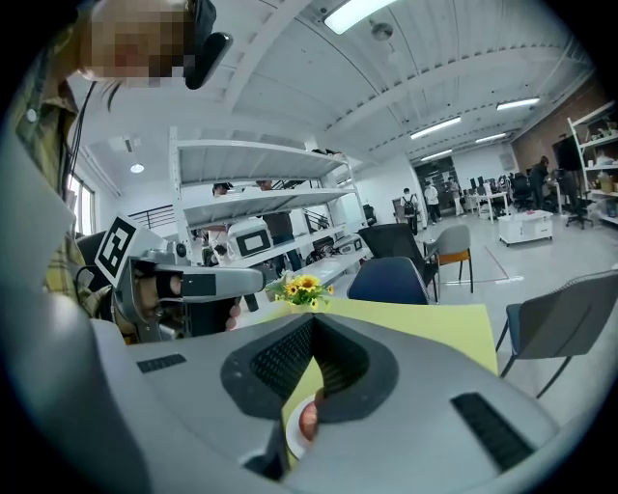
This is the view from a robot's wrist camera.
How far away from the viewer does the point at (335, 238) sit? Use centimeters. 244.0 cm
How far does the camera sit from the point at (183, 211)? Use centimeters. 65.6 cm
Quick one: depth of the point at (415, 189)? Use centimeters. 429.5 cm
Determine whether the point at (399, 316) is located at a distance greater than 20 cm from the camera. yes
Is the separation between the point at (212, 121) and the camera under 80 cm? no
